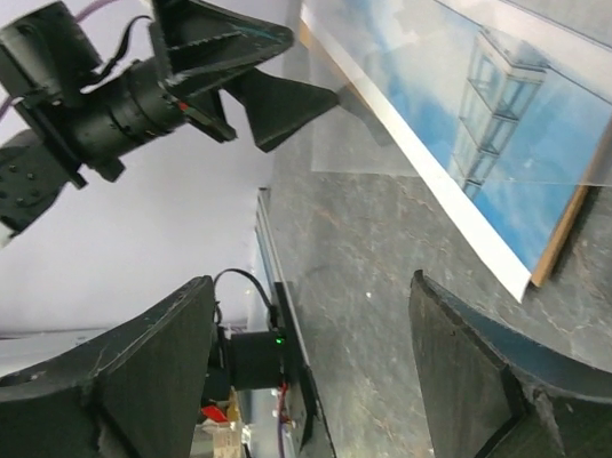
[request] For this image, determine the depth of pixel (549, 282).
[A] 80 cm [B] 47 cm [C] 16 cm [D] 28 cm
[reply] C
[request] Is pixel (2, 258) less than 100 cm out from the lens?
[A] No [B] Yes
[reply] B
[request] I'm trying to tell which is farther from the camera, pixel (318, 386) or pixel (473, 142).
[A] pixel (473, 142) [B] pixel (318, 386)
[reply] B
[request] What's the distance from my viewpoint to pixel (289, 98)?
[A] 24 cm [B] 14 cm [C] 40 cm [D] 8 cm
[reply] C
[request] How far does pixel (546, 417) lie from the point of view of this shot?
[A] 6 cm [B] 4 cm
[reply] A
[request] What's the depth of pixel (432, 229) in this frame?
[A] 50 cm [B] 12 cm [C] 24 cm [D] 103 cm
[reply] C
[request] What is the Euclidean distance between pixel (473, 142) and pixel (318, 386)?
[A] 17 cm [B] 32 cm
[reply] B
